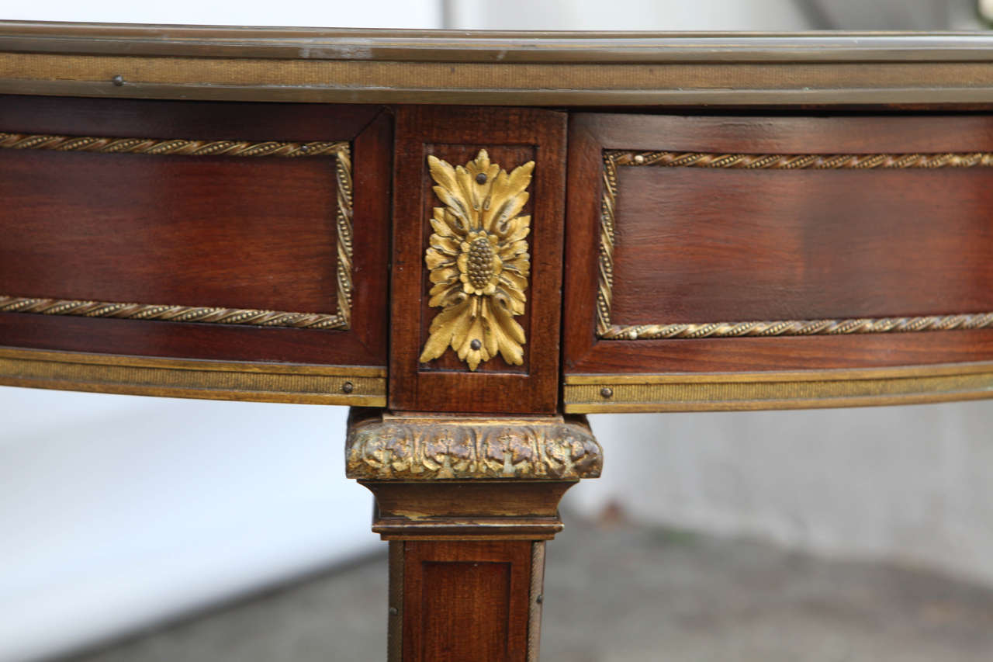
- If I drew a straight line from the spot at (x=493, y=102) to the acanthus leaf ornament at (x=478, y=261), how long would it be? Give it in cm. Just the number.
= 6.3
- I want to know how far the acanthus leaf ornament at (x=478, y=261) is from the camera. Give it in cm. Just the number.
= 63.4
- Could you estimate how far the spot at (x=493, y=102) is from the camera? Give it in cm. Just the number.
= 60.8
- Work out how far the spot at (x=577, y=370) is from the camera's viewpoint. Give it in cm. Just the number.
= 65.2
